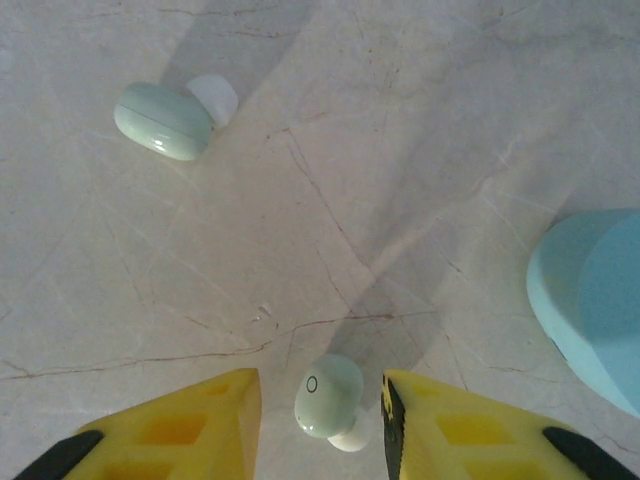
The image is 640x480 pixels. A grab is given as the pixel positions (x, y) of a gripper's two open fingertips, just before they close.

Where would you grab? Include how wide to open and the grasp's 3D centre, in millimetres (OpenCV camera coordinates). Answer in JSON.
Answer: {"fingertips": [[160, 41], [210, 204]], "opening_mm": 41, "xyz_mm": [-32, -29, 96]}

